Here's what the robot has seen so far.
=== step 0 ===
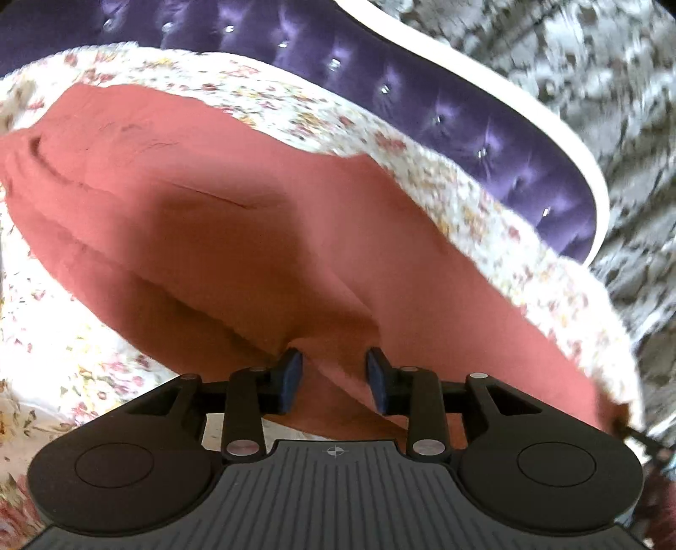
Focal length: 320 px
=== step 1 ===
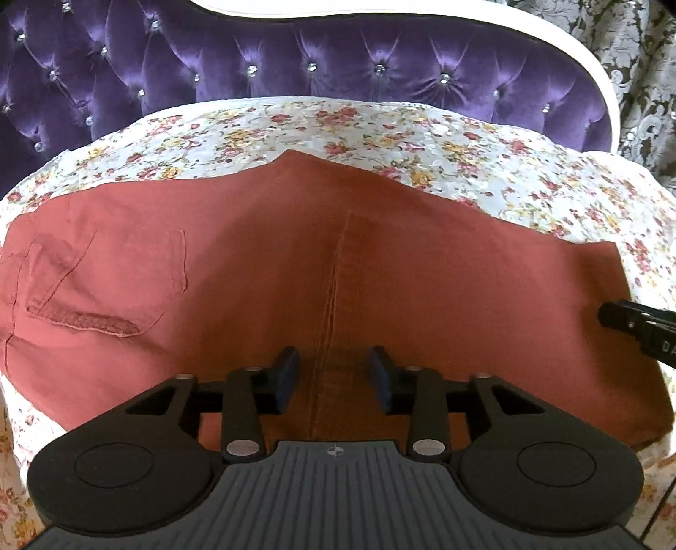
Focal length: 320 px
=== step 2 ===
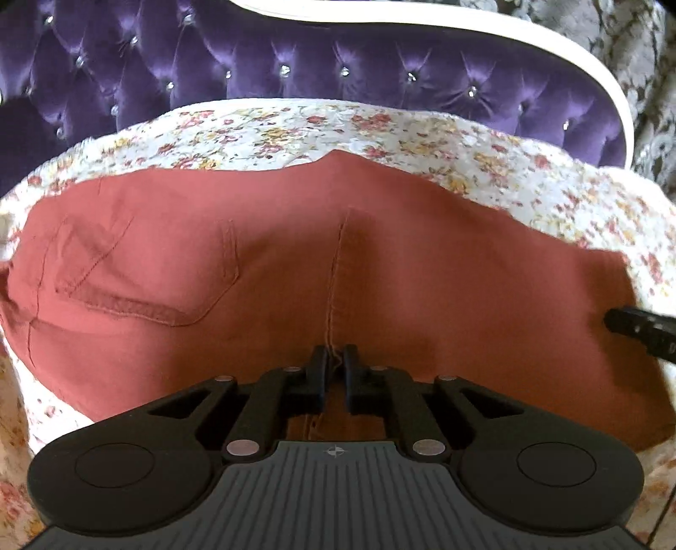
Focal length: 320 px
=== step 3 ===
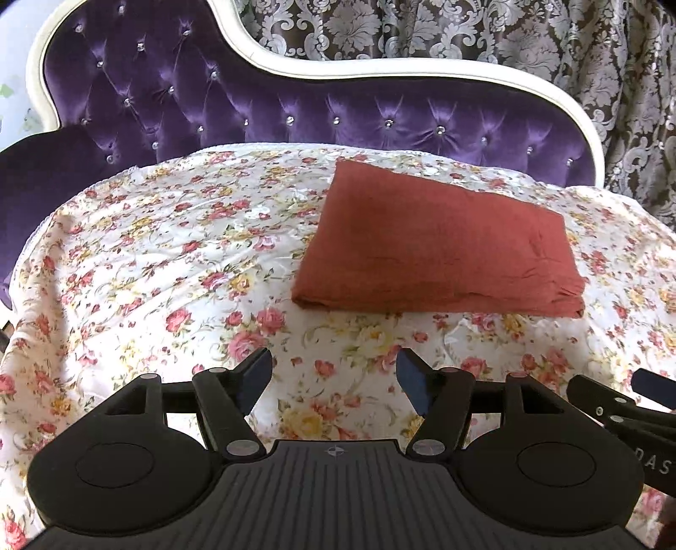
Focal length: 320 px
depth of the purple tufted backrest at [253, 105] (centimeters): 55
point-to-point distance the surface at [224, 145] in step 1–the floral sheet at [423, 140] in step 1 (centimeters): 22
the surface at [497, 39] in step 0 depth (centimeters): 37
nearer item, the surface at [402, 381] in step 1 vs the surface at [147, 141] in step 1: surface at [402, 381] in step 1
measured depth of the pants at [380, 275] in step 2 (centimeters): 18
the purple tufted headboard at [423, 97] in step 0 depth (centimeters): 44
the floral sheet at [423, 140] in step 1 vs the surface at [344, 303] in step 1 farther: floral sheet at [423, 140] in step 1
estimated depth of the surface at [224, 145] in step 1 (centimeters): 31
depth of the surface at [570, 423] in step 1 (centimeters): 6
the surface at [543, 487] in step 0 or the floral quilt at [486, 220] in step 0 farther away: floral quilt at [486, 220] in step 0
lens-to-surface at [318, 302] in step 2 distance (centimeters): 16
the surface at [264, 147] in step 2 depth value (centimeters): 31
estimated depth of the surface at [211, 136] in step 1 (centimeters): 33
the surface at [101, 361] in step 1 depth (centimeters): 13
